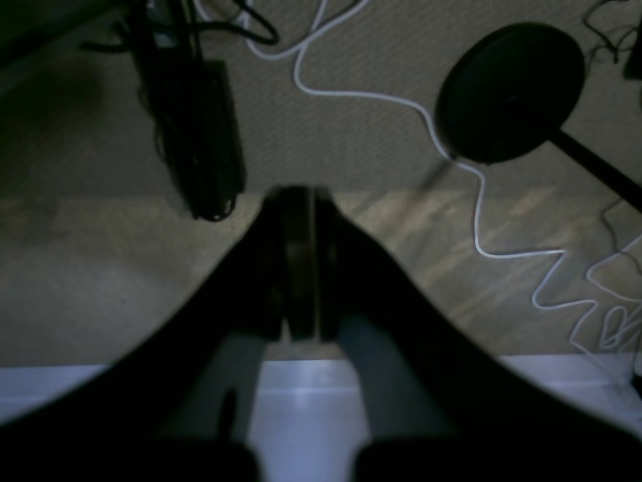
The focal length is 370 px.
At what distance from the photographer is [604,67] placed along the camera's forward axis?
58.1 centimetres

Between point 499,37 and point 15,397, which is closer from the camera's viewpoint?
point 499,37

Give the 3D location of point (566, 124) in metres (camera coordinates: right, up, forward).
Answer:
(0.422, 0.200, 0.640)

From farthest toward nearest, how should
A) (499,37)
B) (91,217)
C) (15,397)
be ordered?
(15,397), (91,217), (499,37)

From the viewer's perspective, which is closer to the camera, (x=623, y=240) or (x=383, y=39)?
(x=383, y=39)

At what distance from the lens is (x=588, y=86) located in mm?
598

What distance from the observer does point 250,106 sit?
0.570 metres

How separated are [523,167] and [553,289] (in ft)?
1.415

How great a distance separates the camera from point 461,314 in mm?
1008

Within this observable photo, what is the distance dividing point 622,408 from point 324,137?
1.284 meters

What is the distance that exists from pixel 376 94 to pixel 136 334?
0.845 meters

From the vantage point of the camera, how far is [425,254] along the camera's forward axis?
32.85 inches

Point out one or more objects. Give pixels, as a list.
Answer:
- white cable (477, 221)

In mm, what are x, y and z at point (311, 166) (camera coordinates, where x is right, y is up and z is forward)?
(-18, 132, 652)

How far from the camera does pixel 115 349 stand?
994 millimetres

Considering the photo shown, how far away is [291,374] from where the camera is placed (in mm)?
1190

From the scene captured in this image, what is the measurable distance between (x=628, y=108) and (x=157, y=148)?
2.648 ft

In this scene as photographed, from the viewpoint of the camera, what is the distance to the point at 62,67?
0.525 m
